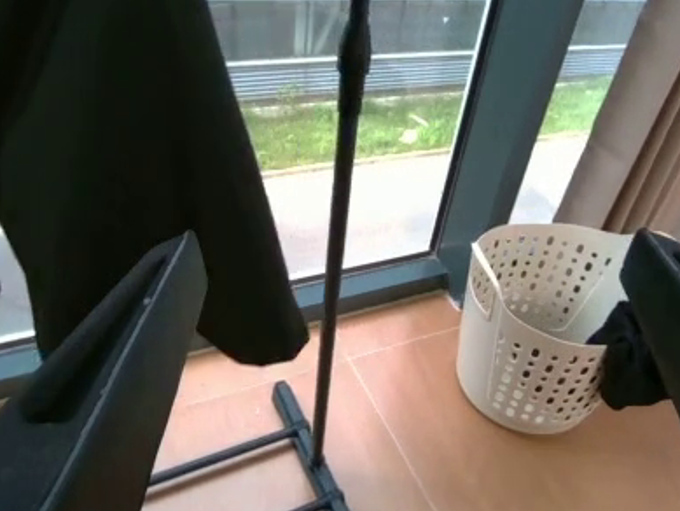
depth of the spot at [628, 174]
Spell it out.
one hundred twenty-two centimetres
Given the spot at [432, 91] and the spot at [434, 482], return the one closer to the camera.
the spot at [434, 482]
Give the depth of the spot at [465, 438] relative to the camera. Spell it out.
one hundred twenty-one centimetres
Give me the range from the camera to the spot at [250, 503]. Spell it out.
one hundred eight centimetres
